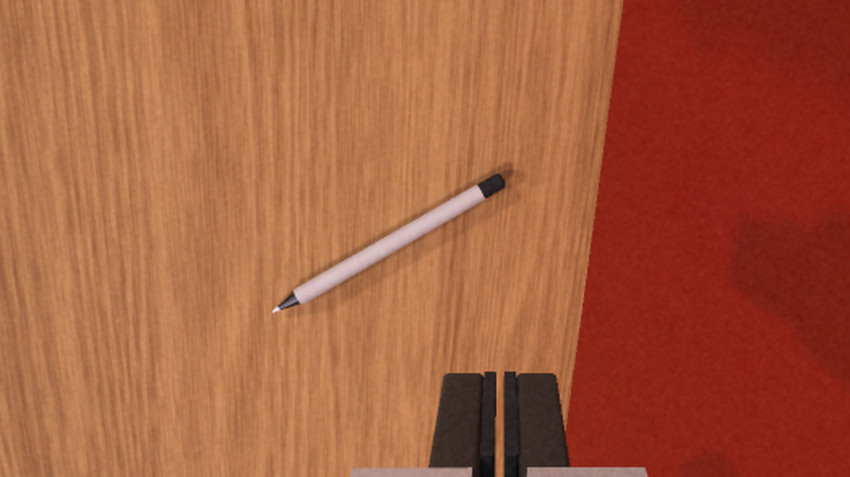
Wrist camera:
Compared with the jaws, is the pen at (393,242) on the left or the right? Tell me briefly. My answer: left.
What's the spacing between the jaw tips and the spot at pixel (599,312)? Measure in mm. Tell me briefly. That's about 172 millimeters.
